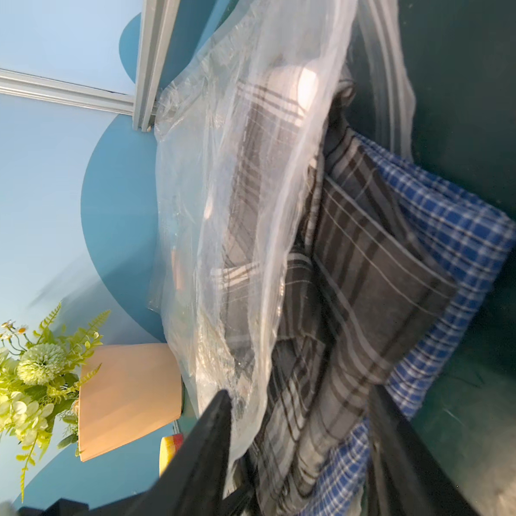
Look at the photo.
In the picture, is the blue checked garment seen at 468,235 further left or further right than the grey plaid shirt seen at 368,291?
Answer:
right
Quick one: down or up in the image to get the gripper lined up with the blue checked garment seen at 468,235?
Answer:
up
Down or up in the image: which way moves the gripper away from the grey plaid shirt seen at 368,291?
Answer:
down
